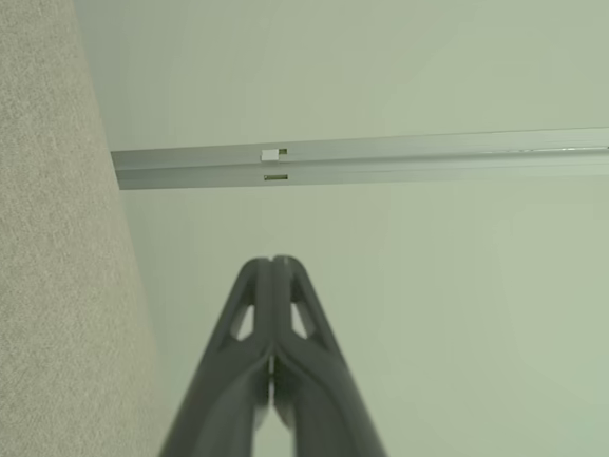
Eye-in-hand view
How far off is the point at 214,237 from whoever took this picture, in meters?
Somewhere near 0.802 m.
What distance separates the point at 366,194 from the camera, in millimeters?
Roughly 773 mm from the viewpoint.
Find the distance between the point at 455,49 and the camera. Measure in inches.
It's 26.3 in away.
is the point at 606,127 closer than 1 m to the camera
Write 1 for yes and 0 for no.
1
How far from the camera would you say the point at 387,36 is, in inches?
It's about 25.9 in away.
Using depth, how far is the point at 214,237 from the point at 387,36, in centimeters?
Looks like 38.2 cm.
